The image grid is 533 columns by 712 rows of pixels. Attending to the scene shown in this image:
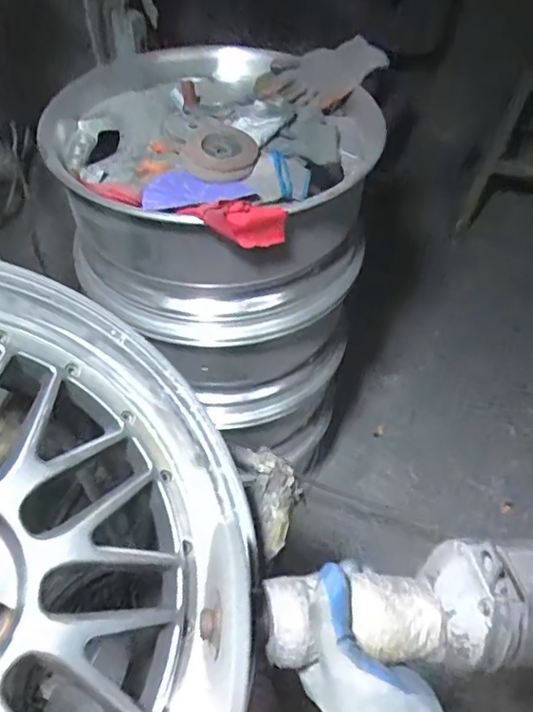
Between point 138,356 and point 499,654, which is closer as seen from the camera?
point 499,654

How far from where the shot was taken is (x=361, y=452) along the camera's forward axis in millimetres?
1372

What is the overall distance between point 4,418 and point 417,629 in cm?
48.6

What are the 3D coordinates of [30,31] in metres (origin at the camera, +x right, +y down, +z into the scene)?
(-0.398, -0.547, 0.957)

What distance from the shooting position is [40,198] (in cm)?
104.9

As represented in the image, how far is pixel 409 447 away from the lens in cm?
140.4

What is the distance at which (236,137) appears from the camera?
75.8 cm

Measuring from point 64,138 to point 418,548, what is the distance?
3.573ft

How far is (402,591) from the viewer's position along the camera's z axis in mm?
444

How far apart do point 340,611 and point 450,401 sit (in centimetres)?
118.7

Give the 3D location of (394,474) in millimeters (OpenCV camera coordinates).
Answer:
(307, 284, 1362)

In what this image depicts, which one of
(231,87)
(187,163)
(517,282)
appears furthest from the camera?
(517,282)

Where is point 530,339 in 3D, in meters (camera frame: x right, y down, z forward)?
(0.751, -0.047, 1.610)

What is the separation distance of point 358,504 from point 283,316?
650 mm

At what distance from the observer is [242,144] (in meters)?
0.761

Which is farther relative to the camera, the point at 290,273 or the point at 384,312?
the point at 384,312

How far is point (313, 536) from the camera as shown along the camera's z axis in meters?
1.239

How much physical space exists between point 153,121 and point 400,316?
3.186 feet

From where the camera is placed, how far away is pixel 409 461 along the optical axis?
138.2cm

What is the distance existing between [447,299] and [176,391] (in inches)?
49.90

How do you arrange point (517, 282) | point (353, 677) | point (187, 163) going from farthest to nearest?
1. point (517, 282)
2. point (187, 163)
3. point (353, 677)

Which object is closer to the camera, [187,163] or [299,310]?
[187,163]

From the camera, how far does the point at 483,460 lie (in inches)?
55.07
